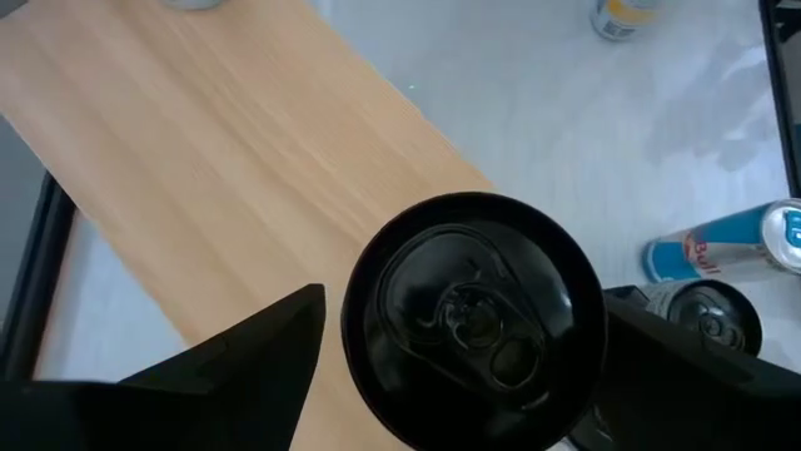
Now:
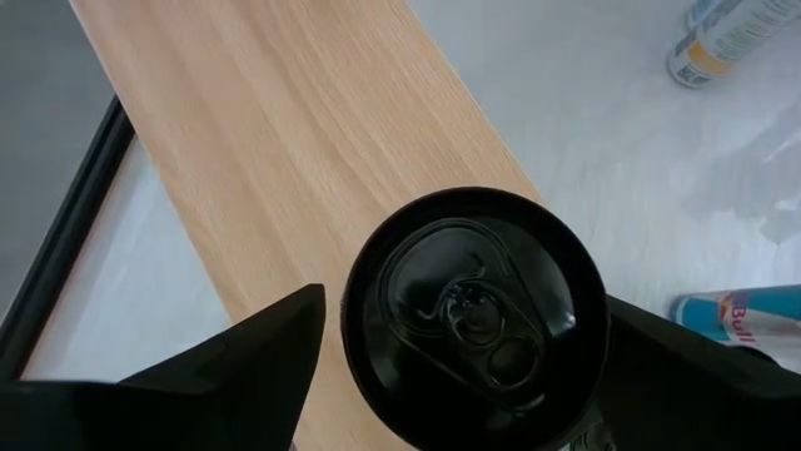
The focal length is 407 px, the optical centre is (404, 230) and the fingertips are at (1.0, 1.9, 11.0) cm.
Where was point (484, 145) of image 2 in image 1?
[424, 141]
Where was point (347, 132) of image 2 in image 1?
[283, 152]
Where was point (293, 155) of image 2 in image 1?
[233, 186]
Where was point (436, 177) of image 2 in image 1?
[381, 182]
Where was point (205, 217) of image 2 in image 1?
[155, 265]
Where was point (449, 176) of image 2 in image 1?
[395, 178]
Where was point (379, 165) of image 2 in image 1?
[322, 180]
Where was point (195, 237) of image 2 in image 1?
[150, 287]
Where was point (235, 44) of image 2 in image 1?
[152, 86]
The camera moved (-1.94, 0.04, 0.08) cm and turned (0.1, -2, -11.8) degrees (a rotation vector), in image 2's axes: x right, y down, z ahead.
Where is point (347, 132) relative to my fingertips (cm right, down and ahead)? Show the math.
Same point in image 1: (283, 152)
Lens distortion: small
Corrected for the turn = (283, 152) rotated by (-0.1, 2, 11.8) degrees = (316, 132)
Shift in x = 316 - 347 = -31 px
Pixels from centre = 316 - 404 = -88 px
Depth = (focal length * move right - pixels from centre * move ahead) / shift = (407 * (-1.94) - (-88) * 0.08) / (-31) = (-789.58 - (-7.04)) / (-31) = -782.54 / (-31) = 25.2 cm
Right of the camera = (x - centre x) * depth / focal length = (347 - 404) * 25.2 / 407 = -3.5 cm
Down from the camera = (y - centre y) * depth / focal length = (132 - 230) * 25.2 / 407 = -6.1 cm
Offset = (right, down, depth) - fingertips = (-3.5, -6.1, 25.2) - (1.0, 1.9, 11.0) = (-4.5, -8.0, 14.2) cm
If I closed now, would that point be between the fingertips? no
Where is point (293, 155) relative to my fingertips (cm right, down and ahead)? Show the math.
Same point in image 1: (233, 186)
Lens distortion: small
Corrected for the turn = (233, 186) rotated by (-0.1, 2, 11.8) degrees = (262, 155)
Shift in x = 262 - 293 = -31 px
Pixels from centre = 262 - 404 = -142 px
Depth = (focal length * move right - pixels from centre * move ahead) / shift = (407 * (-1.94) - (-142) * 0.08) / (-31) = (-789.58 - (-11.36)) / (-31) = -778.22 / (-31) = 25.1 cm
Right of the camera = (x - centre x) * depth / focal length = (293 - 404) * 25.1 / 407 = -6.8 cm
Down from the camera = (y - centre y) * depth / focal length = (155 - 230) * 25.1 / 407 = -4.6 cm
Offset = (right, down, depth) - fingertips = (-6.8, -4.6, 25.1) - (1.0, 1.9, 11.0) = (-7.8, -6.5, 14.1) cm
If I closed now, would that point be between the fingertips? no
